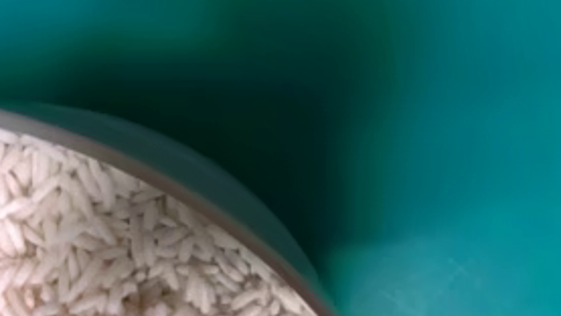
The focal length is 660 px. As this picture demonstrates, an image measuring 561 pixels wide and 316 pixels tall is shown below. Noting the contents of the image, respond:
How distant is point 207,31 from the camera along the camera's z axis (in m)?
0.116

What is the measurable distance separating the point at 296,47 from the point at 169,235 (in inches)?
1.53

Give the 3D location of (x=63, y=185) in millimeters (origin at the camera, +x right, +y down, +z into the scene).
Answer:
(-35, 5, 116)

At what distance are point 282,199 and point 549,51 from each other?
0.055 m

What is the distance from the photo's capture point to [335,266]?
0.411 feet

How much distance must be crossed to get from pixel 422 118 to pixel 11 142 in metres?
0.069

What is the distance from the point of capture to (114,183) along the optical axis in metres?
0.115

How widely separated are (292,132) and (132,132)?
2.7cm

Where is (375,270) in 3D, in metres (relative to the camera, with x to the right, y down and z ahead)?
(0.018, 0.022, 0.125)

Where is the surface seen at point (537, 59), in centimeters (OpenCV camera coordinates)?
(4.5, -1.8, 11.2)

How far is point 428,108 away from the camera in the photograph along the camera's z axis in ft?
0.380

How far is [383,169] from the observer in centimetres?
11.9

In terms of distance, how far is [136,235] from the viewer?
116mm

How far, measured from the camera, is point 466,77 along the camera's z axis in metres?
0.114

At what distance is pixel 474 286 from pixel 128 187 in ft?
0.219

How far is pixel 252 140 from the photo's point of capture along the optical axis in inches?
4.72

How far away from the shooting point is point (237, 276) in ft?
0.381
